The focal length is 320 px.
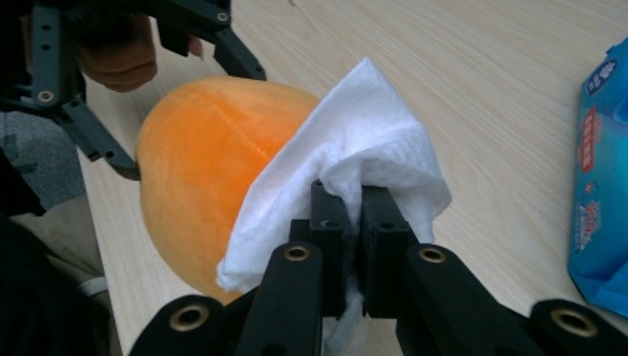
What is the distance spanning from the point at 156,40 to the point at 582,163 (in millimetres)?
406

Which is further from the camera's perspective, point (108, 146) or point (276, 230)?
point (108, 146)

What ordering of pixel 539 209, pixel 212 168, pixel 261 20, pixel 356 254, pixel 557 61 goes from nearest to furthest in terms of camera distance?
pixel 356 254 → pixel 212 168 → pixel 539 209 → pixel 557 61 → pixel 261 20

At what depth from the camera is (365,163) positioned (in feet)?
0.30

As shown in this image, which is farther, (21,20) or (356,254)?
(21,20)

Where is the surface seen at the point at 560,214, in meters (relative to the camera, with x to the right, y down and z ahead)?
(0.165, 0.024, 0.213)

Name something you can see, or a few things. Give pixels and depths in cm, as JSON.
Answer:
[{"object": "crumpled white tissue", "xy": [363, 134], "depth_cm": 10.2}, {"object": "toy", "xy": [215, 149], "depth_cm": 10.9}]

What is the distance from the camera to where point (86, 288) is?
27.3cm

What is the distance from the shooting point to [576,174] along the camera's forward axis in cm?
21.8

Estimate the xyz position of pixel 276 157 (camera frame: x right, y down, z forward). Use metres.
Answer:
(-0.011, -0.006, 0.095)

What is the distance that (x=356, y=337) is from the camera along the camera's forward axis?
0.267ft

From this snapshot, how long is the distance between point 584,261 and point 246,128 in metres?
0.20

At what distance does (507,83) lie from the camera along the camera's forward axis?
288mm

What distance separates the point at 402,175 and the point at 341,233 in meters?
0.03

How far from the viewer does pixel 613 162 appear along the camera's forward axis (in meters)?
0.18

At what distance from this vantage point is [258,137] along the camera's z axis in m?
0.10

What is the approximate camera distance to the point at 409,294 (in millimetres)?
69

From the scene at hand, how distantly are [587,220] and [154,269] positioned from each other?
263mm
